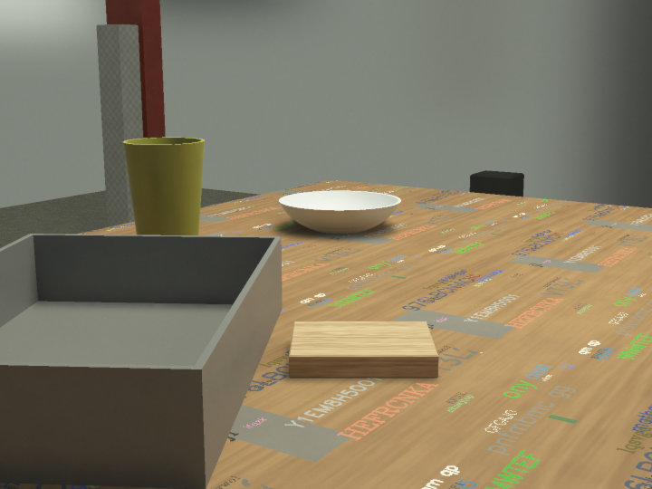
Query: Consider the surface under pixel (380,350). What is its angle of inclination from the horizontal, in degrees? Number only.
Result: 1
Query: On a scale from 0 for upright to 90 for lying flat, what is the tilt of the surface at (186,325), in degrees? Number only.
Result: 90
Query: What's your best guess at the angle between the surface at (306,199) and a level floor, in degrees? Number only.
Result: 57
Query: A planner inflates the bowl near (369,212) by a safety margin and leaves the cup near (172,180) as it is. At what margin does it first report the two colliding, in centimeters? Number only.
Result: 13.8
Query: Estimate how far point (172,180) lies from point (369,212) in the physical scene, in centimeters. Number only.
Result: 23.7
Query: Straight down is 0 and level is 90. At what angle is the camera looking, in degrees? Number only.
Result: 78
